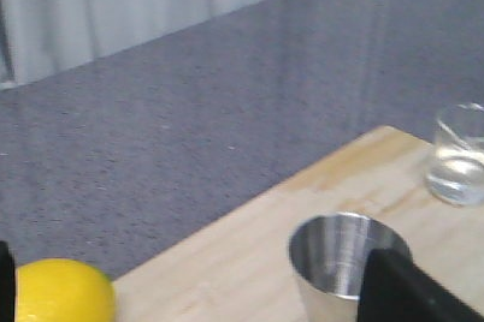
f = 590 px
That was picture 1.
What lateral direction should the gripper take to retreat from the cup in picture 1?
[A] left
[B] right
A
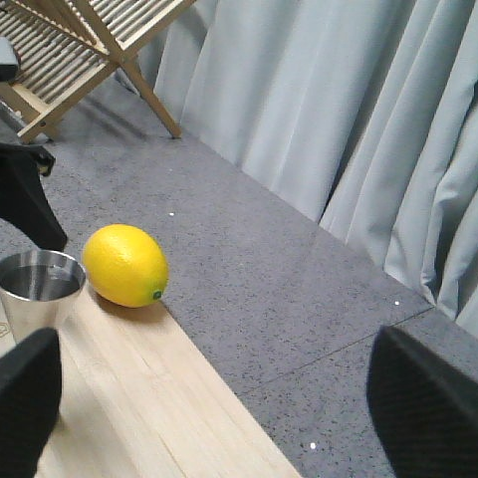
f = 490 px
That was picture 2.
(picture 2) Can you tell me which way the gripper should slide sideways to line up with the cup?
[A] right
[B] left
B
